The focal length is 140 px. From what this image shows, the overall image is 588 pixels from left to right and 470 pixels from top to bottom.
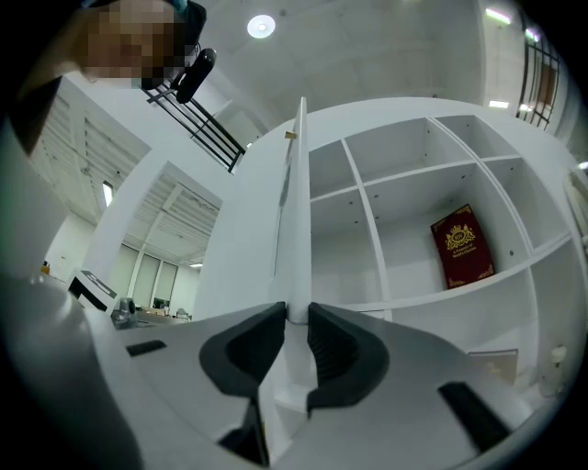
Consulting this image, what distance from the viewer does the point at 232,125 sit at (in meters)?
3.062

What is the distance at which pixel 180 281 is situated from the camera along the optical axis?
5.215 metres

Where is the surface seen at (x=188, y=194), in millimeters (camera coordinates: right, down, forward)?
(-1630, -612, 1761)

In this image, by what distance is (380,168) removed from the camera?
61.6 centimetres

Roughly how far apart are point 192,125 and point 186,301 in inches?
274.67

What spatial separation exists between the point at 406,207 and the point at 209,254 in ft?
4.964

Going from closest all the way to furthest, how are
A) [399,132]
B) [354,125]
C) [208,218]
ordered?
[399,132], [354,125], [208,218]

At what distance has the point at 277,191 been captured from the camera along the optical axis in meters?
1.073

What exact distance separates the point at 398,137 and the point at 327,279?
2.334 feet

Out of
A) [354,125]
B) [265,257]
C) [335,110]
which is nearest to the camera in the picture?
[265,257]

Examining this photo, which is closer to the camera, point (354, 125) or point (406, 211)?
point (406, 211)

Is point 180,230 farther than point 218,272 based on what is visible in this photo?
Yes

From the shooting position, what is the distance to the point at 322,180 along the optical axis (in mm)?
729

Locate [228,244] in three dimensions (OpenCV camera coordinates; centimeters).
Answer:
(-57.5, 8.8, 110.9)

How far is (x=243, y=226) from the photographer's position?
1.100m

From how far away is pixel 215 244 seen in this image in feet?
4.080

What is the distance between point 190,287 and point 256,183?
276.92 inches

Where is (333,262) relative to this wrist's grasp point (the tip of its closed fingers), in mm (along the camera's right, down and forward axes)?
(164, 69, 463)

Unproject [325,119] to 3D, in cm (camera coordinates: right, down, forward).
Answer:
(33.7, -130.2, 129.3)

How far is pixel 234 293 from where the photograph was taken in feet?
2.688

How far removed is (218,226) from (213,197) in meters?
0.454

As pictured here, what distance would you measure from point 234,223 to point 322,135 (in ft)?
3.851

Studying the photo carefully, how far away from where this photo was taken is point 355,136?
50.6 centimetres

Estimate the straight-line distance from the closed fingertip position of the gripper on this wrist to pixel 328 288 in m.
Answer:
0.478

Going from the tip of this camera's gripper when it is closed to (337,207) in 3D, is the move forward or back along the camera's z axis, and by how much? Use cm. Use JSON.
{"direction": "forward", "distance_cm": 35.5}

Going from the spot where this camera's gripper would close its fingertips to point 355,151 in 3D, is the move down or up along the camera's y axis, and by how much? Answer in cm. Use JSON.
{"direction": "up", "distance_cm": 44.2}

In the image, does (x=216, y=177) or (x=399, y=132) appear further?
(x=216, y=177)
